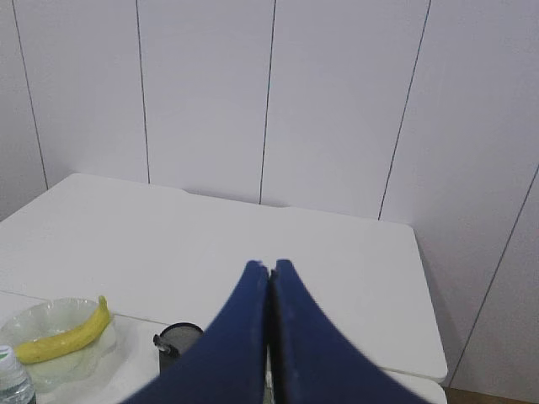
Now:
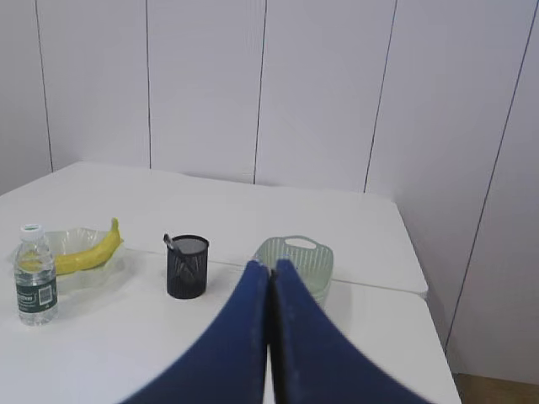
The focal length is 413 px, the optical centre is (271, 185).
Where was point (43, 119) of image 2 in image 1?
[32, 129]
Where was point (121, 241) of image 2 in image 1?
[111, 319]
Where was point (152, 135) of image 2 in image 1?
[150, 149]
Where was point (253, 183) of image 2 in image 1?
[258, 202]
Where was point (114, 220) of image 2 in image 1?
[101, 298]
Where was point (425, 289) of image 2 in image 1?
[445, 372]
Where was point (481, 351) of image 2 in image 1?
[493, 371]
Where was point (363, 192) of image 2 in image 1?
[378, 219]
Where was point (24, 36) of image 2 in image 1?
[4, 40]
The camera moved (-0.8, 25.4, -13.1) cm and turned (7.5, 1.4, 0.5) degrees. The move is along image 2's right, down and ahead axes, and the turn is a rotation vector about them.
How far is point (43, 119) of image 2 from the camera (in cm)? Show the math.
Same point in image 1: (32, 129)
Lens distortion: small
Corrected for the turn = (32, 129) rotated by (-7.5, -1.4, -0.5) degrees = (20, 185)
Shift in y = 185 - 119 = 66 px
Pixels from centre = 185 - 185 = 0 px
Depth = (focal length · move down - pixels from centre · move ahead) / shift = (413 · 25.4 - 0 · (-13.1)) / 66 = (10490.2 - 0) / 66 = 10490.2 / 66 = 158.9 cm
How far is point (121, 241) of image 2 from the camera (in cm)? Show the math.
Same point in image 1: (111, 319)
Lens distortion: small
Corrected for the turn = (111, 319) rotated by (-7.5, -1.4, -0.5) degrees = (92, 385)
Shift in y = 385 - 241 = 144 px
Pixels from centre = 385 - 185 = 200 px
Depth = (focal length · move down - pixels from centre · move ahead) / shift = (413 · 25.4 - 200 · (-13.1)) / 144 = (10490.2 - (-2620)) / 144 = 13110.2 / 144 = 91.0 cm
